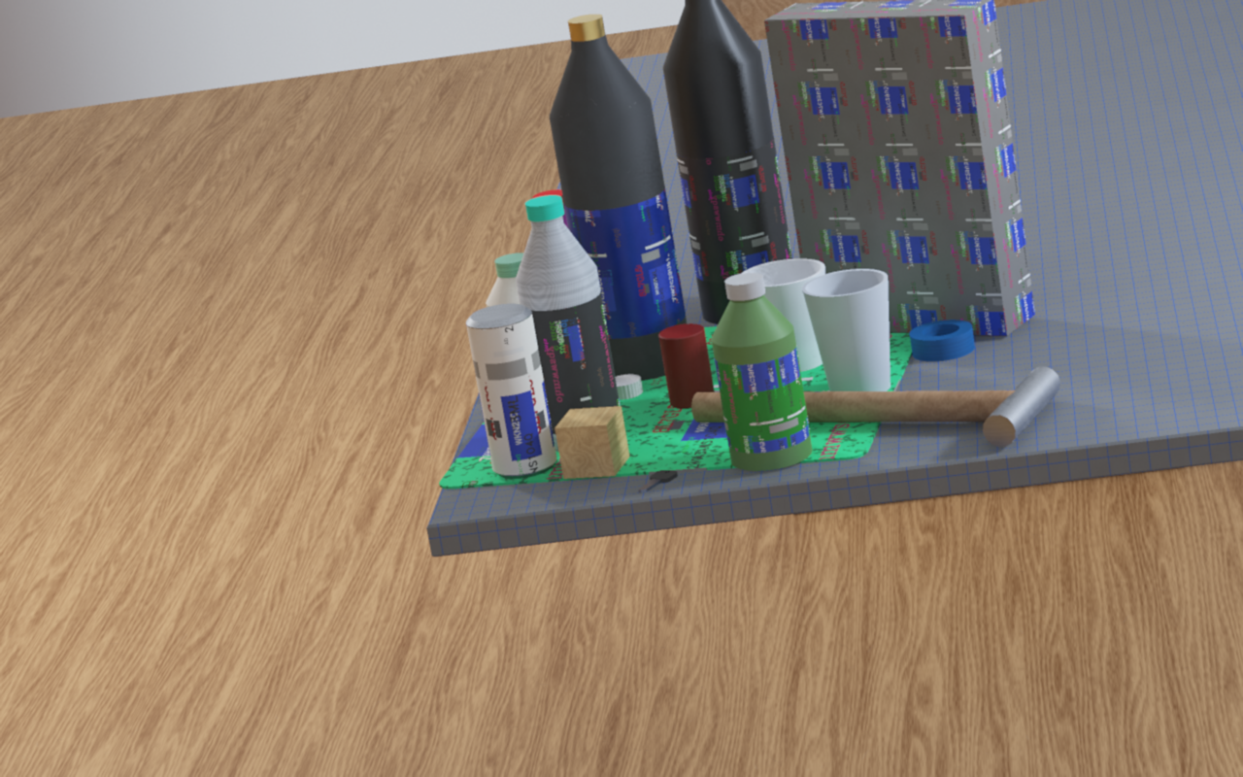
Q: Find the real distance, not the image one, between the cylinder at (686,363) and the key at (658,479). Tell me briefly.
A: The 3D distance between the cylinder at (686,363) and the key at (658,479) comes to 0.6 ft.
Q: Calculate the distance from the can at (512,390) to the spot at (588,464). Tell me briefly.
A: The Euclidean distance from the can at (512,390) to the spot at (588,464) measures 0.3 ft.
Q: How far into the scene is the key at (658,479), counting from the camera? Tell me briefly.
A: In this image, the depth of the key at (658,479) is roughly 9.3 ft.
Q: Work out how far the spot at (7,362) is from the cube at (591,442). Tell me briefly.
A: The spot at (7,362) and the cube at (591,442) sit about 10.5 ft from each other.
